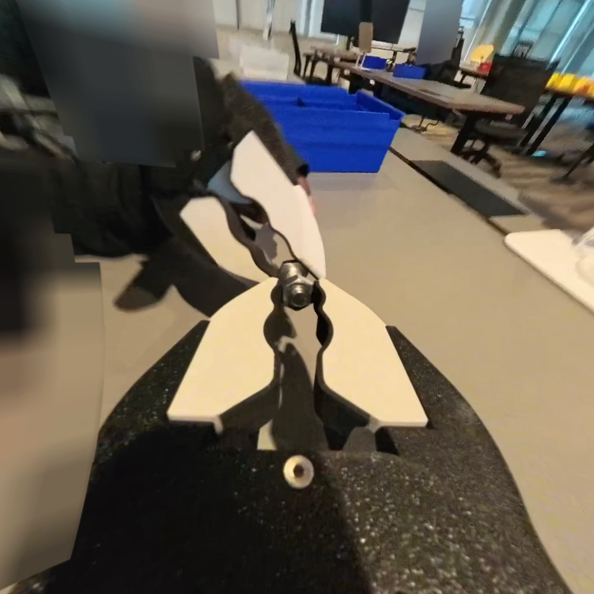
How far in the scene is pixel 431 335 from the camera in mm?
240

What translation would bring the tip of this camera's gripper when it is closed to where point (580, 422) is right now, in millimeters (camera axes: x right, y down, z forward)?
(222, 108, 52)

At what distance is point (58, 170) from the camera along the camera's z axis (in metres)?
0.233

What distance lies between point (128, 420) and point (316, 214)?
36.2 cm

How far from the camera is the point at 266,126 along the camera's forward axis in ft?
0.451

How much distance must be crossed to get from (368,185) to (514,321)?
32.9 centimetres

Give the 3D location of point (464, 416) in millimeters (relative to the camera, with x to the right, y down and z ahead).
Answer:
(42, 30, 62)

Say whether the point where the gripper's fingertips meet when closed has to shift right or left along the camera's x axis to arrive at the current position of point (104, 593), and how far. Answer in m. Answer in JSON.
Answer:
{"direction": "left", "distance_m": 0.027}

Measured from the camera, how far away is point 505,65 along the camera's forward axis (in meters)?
2.664

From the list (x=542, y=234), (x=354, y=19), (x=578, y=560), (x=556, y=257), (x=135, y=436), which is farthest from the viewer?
(x=354, y=19)

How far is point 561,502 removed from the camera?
15.7 centimetres

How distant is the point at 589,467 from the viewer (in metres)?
0.173

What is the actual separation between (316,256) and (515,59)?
4178 millimetres

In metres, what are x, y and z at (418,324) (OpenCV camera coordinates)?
(0.121, 0.027, 0.249)

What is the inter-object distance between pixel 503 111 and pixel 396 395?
9.275 feet

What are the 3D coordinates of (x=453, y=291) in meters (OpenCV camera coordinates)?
(0.180, -0.006, 0.288)

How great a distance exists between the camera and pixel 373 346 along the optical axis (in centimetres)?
8.2

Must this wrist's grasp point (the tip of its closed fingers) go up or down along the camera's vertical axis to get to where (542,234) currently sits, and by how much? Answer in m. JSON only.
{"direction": "up", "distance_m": 0.088}

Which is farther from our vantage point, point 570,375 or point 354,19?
point 354,19

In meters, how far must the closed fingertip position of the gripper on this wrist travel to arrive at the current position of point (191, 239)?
0.076

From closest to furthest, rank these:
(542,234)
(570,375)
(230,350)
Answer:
(230,350) → (570,375) → (542,234)

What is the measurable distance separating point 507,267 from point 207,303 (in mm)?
380

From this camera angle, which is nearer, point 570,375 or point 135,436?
point 135,436

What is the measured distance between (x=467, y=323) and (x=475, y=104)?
8.098 ft

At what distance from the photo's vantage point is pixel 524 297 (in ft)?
0.954

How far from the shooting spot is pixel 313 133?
1.402 feet

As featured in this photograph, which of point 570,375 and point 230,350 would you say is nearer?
point 230,350
